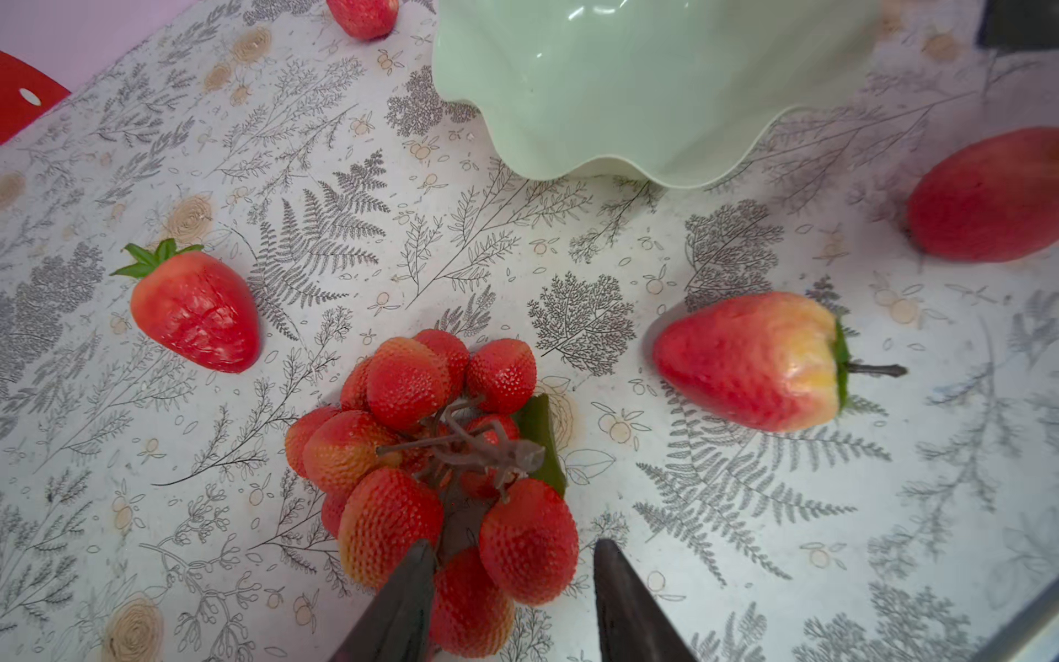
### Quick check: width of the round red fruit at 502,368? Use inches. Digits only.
1.4

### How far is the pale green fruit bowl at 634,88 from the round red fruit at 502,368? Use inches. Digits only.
8.0

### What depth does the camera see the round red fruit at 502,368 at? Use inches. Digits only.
7.1

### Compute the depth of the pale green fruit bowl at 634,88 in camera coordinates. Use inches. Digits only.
9.8

